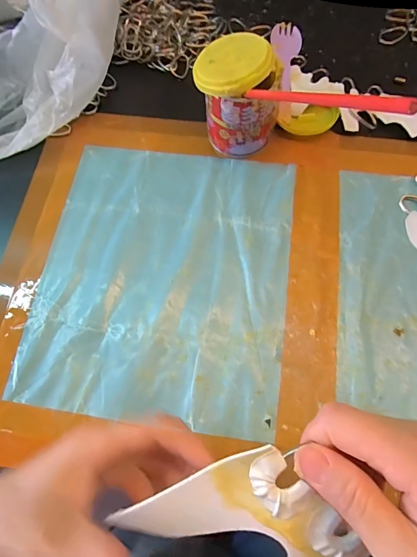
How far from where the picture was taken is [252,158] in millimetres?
356

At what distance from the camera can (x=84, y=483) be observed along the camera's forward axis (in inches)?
7.42

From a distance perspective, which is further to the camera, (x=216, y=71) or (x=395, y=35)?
(x=395, y=35)

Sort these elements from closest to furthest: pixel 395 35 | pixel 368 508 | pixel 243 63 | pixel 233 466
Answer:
1. pixel 368 508
2. pixel 233 466
3. pixel 243 63
4. pixel 395 35

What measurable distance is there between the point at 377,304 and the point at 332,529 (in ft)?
0.583

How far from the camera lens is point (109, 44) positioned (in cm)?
35.9

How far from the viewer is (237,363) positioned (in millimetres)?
290

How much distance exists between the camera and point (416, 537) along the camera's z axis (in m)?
0.138

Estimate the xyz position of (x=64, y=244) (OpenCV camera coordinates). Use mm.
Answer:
(-131, -31, 336)

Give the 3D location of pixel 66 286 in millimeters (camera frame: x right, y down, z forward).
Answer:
(-124, 7, 322)

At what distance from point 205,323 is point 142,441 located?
4.81 inches

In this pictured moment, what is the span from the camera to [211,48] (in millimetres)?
307

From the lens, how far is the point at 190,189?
351mm

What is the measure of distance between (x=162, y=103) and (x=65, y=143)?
114 mm

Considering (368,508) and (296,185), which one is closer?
(368,508)

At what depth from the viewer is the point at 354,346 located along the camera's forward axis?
290 millimetres

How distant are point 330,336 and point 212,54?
0.248 meters

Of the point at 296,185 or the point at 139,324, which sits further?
the point at 296,185

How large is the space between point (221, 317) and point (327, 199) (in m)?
0.147

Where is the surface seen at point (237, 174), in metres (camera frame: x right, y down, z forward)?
(0.028, -0.099, 0.352)

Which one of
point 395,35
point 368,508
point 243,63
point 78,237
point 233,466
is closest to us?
point 368,508

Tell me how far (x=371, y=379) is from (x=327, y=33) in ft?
1.233

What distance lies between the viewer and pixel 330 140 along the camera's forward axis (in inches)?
14.14
